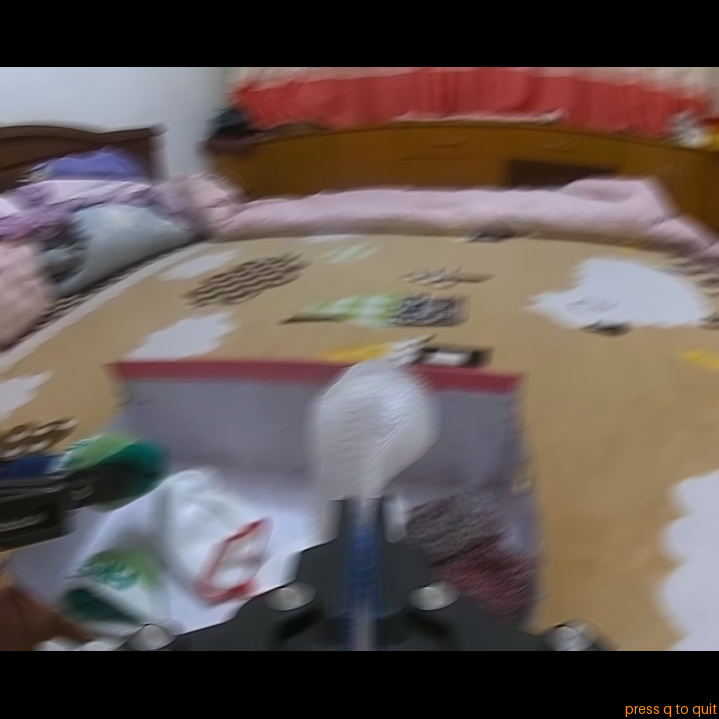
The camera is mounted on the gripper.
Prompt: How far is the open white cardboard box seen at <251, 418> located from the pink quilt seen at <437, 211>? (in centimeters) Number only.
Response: 84.2

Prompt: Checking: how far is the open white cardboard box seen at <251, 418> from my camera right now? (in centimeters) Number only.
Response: 27.6

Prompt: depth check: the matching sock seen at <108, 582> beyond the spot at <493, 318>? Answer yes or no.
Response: no

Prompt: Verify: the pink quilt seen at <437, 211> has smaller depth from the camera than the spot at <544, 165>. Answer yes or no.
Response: yes

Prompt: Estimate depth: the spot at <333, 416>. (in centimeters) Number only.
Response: 14.3

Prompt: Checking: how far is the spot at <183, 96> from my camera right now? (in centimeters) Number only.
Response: 204.2

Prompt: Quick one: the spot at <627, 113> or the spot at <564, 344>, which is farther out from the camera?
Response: spot at <627, 113>

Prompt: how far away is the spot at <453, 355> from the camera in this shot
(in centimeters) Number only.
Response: 45.0

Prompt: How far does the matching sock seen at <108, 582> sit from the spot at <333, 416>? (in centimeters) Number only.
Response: 15.5

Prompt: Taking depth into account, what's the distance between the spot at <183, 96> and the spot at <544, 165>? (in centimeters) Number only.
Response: 199.4

